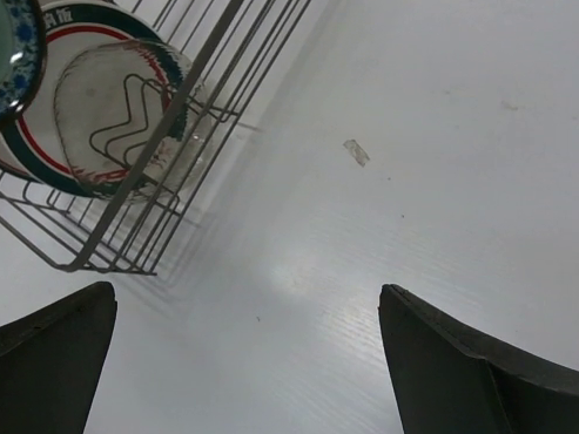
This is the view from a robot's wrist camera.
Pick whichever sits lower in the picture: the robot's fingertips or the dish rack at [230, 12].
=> The robot's fingertips.
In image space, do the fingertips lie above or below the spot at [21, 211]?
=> Below.
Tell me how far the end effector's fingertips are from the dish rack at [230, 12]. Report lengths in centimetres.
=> 28.2 cm.
